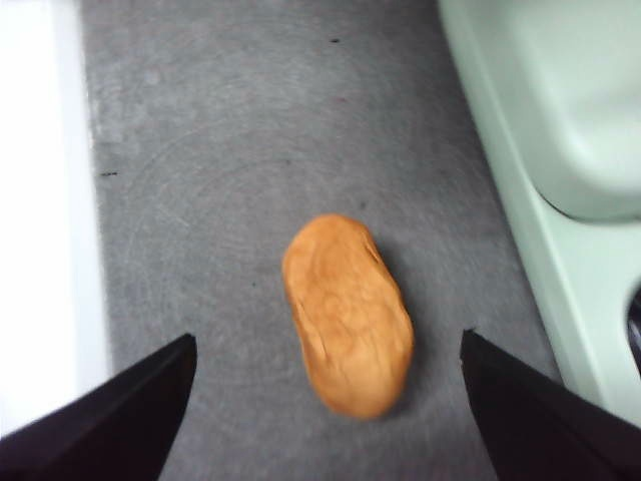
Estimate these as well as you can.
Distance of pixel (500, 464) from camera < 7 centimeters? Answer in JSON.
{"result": false}
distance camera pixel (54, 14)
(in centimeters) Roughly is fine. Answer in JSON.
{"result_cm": 29}
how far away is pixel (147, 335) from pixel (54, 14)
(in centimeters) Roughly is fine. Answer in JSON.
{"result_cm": 22}
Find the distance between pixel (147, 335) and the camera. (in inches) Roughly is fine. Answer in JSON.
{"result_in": 9}
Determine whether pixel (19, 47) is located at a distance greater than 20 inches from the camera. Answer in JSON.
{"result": false}
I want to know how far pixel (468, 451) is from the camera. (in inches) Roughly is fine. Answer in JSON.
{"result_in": 9}
